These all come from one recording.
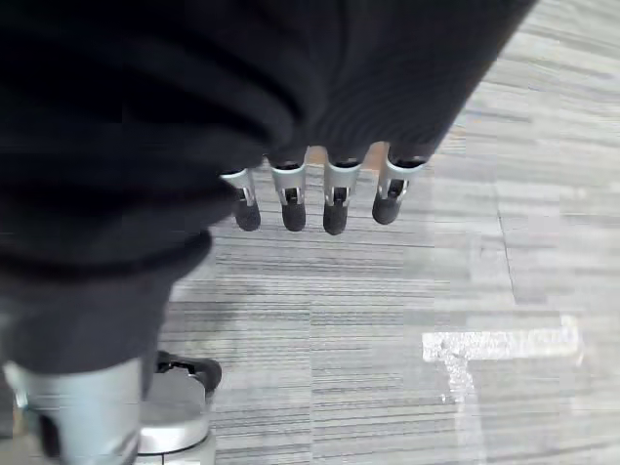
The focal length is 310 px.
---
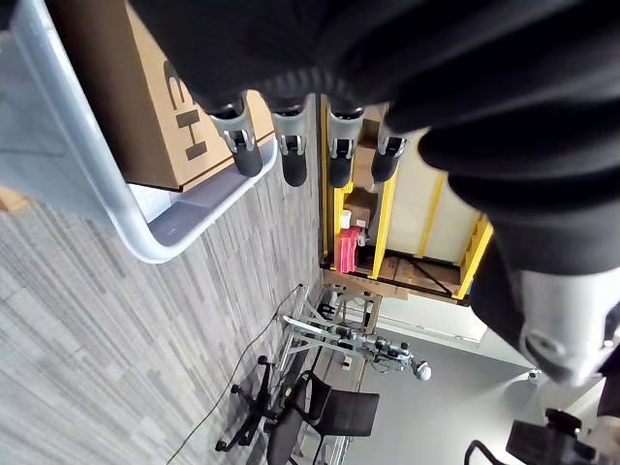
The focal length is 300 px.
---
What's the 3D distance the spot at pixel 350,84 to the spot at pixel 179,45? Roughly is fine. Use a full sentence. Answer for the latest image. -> A straight line from the spot at pixel 350,84 to the spot at pixel 179,45 would be 0.04 m long.
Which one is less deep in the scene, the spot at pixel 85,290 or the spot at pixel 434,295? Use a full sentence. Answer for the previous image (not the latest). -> Measured from the camera, the closer of the spot at pixel 85,290 and the spot at pixel 434,295 is the spot at pixel 85,290.
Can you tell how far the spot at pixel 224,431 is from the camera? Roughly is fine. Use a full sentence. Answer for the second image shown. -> Seen from the camera, the spot at pixel 224,431 lies at a depth of 2.04 m.
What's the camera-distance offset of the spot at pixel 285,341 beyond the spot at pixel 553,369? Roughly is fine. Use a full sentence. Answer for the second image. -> With the spot at pixel 553,369 set to zero depth, the spot at pixel 285,341 sits at 2.54 m.
